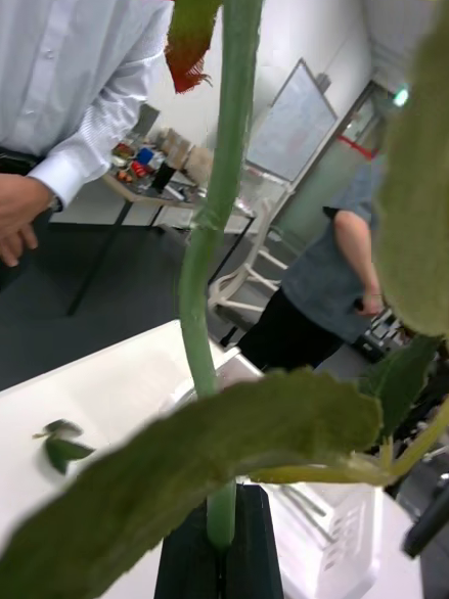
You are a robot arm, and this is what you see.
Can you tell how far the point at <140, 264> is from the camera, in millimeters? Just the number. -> 2956
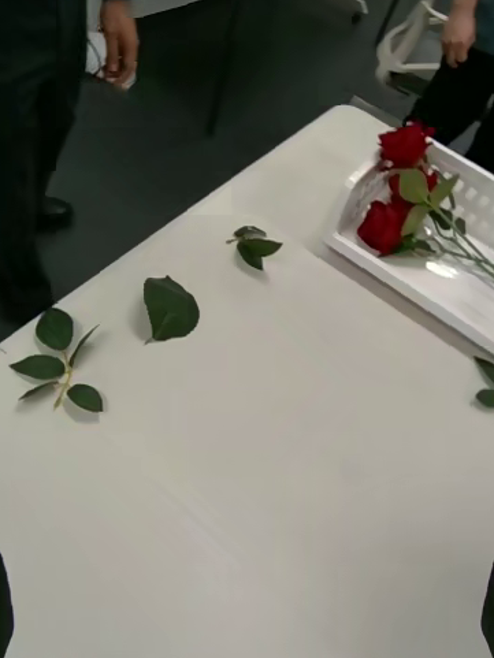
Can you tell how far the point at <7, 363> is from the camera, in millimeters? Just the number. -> 611
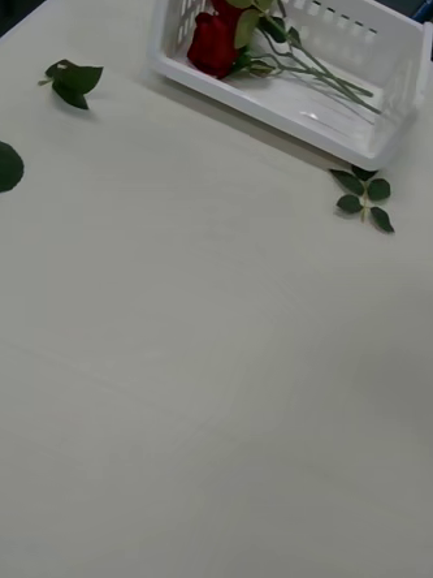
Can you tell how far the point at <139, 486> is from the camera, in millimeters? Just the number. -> 425
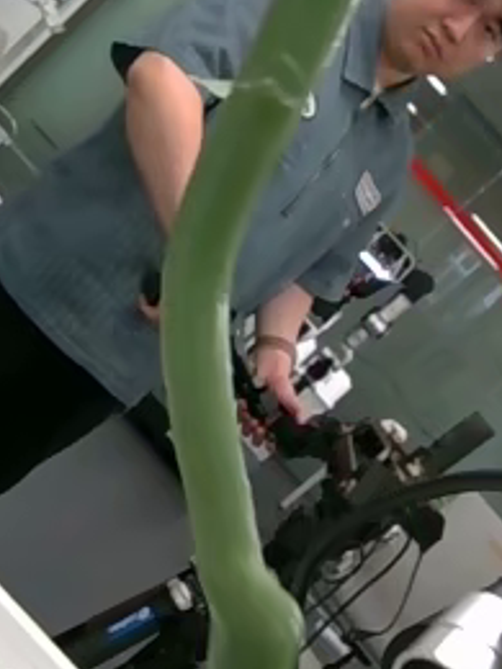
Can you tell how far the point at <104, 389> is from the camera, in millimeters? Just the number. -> 1488
